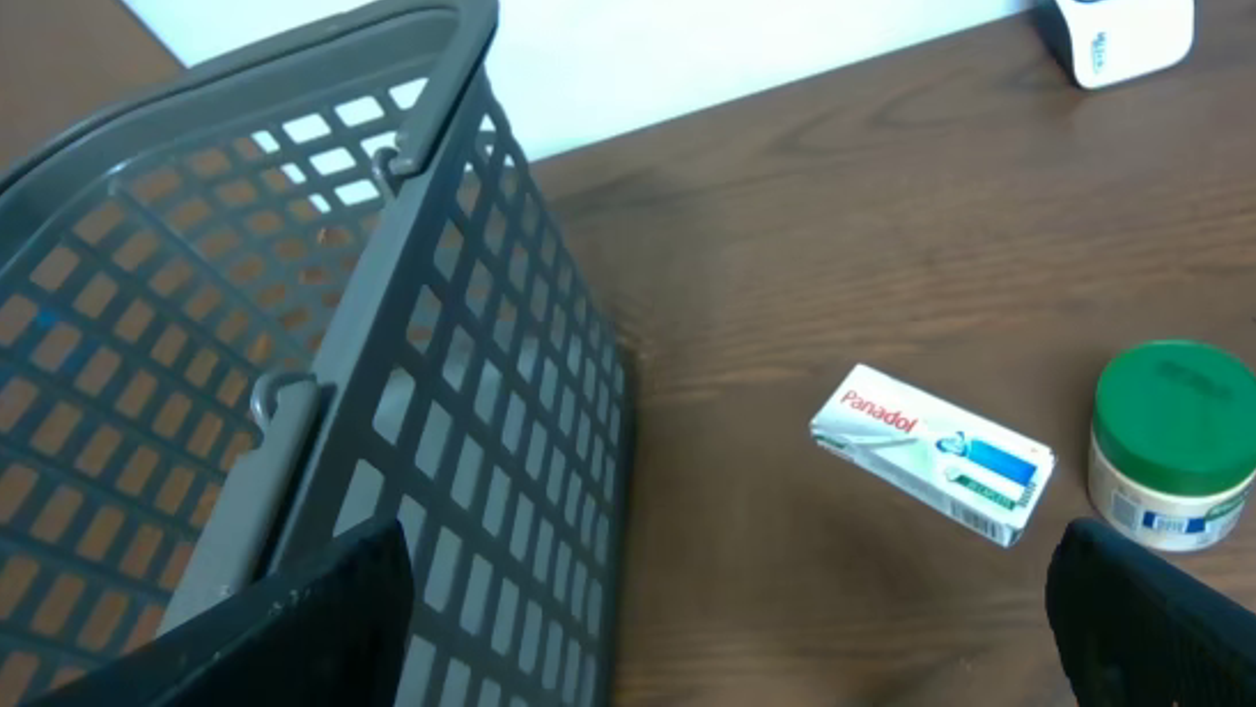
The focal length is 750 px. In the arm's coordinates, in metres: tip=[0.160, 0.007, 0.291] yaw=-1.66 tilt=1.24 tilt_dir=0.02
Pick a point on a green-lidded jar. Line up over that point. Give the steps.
Green-lidded jar: at (1181, 407)
Spot straight below the gripper: below the picture
Gap right in the picture ≈ 0.132 m
Gap up in the picture ≈ 0.140 m
Picture right, in the arm's axes = (cos(yaw), sin(yaw)) = (cos(-1.66), sin(-1.66)) = (-0.089, -0.996)
Picture up, in the arm's axes = (-sin(yaw), cos(yaw)) = (0.996, -0.089)
Move = gap right × picture right + gap up × picture up = 0.132 × (-0.089, -0.996) + 0.140 × (0.996, -0.089) = (0.128, -0.144) m
Goal = tip + move = (0.160, 0.007) + (0.128, -0.144) = (0.288, -0.137) m
Distance to move = √(0.128² + (-0.144)²) = 0.193 m
Lined up before moving (within 0.02 m)? 0.193 ≥ 0.02, so no
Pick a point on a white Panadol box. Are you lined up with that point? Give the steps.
White Panadol box: at (937, 451)
Spot straight below the gripper: below the picture
Gap right in the picture ≈ 0.031 m
Gap up in the picture ≈ 0.169 m
Picture right, in the arm's axes = (cos(yaw), sin(yaw)) = (cos(-1.66), sin(-1.66)) = (-0.089, -0.996)
Picture up, in the arm's axes = (-sin(yaw), cos(yaw)) = (0.996, -0.089)
Move = gap right × picture right + gap up × picture up = 0.031 × (-0.089, -0.996) + 0.169 × (0.996, -0.089) = (0.166, -0.046) m
Goal = tip + move = (0.160, 0.007) + (0.166, -0.046) = (0.326, -0.039) m
Distance to move = √(0.166² + (-0.046)²) = 0.172 m
Lined up (within 0.02 m)? 0.172 ≥ 0.02, so no
